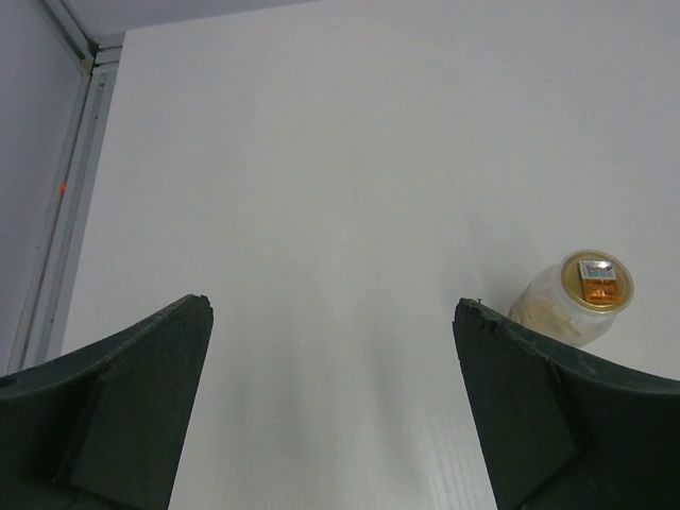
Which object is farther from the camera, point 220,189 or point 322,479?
point 220,189

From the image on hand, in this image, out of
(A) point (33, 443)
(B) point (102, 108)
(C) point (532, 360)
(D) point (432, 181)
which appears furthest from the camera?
(B) point (102, 108)

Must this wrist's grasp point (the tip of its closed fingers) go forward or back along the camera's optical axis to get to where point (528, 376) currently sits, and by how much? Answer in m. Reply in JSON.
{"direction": "back", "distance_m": 0.056}

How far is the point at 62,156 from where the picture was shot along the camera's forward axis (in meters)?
0.467

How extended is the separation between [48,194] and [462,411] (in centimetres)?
46.4

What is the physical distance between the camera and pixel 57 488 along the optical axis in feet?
0.229

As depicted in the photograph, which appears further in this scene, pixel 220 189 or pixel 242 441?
pixel 220 189

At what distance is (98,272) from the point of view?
0.364 meters

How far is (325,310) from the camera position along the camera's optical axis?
329 mm

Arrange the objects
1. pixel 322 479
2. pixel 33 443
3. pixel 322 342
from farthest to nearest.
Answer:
pixel 322 342, pixel 322 479, pixel 33 443

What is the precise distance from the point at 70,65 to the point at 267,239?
0.386 m

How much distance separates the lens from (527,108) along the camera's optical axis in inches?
15.95

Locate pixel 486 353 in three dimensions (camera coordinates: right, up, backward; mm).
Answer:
(42, -27, -119)

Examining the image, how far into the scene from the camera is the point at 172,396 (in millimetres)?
115

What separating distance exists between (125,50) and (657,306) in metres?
0.608

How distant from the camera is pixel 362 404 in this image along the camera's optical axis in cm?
29.5

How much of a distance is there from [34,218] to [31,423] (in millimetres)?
461

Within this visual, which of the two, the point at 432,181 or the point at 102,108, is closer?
the point at 432,181

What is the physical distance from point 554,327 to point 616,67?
0.331m

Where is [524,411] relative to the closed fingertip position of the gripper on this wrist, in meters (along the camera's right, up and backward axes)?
(0.046, -0.017, 0.054)

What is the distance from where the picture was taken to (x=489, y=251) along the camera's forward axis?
0.340m

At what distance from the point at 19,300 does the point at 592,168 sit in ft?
1.786

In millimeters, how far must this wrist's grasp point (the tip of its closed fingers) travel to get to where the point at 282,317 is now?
188

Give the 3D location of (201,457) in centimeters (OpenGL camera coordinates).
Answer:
(-9.7, -13.9, -28.7)

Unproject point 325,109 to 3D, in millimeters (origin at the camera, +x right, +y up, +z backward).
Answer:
(-16, 151, -427)

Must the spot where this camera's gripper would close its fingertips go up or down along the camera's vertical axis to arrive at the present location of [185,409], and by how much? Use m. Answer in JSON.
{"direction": "down", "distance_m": 0.028}

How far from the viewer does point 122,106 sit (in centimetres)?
45.8
